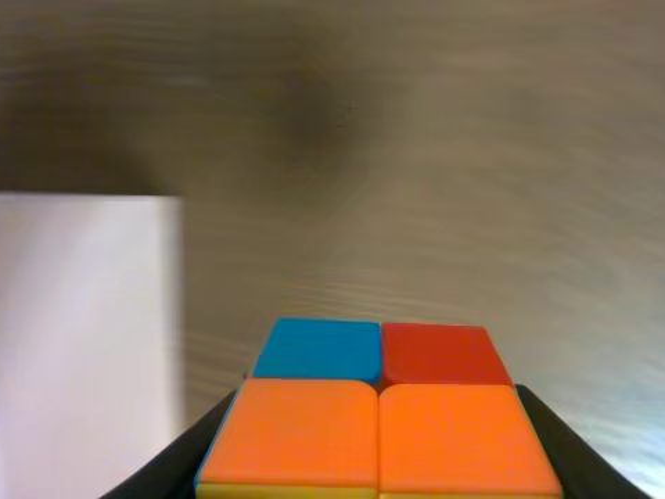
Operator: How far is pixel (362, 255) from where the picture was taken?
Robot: 22.0 cm
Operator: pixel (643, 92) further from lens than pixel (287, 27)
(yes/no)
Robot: no
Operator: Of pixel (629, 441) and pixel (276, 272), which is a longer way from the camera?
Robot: pixel (276, 272)
